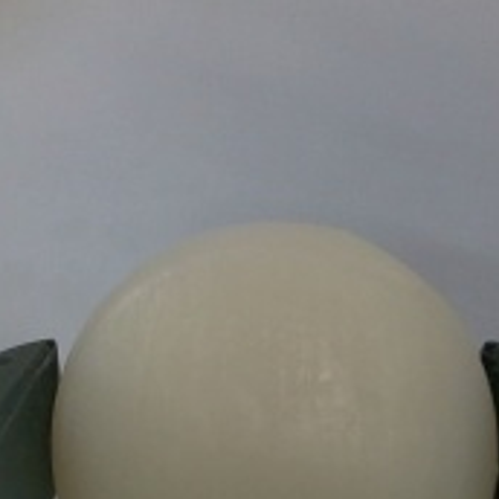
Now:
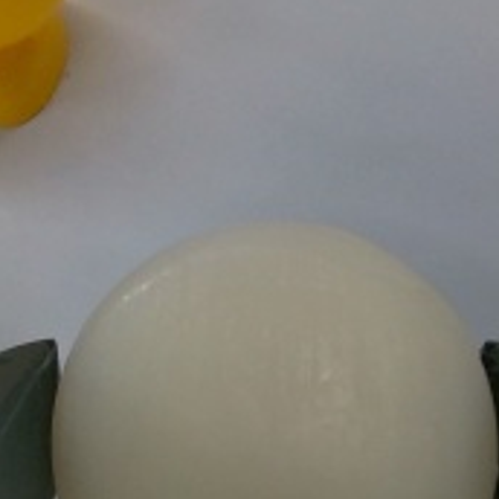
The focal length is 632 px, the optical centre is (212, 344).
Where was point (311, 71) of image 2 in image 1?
out of view
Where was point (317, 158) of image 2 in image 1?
out of view
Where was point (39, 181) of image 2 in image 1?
out of view
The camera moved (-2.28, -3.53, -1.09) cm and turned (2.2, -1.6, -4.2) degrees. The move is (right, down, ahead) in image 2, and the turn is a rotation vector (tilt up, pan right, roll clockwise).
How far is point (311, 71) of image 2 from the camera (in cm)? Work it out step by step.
Same point in image 1: out of view, so can't triangulate
Depth by eye ≈ 19.1 cm
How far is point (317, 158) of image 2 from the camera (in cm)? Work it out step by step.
Same point in image 1: out of view, so can't triangulate
Depth by eye ≈ 18.1 cm
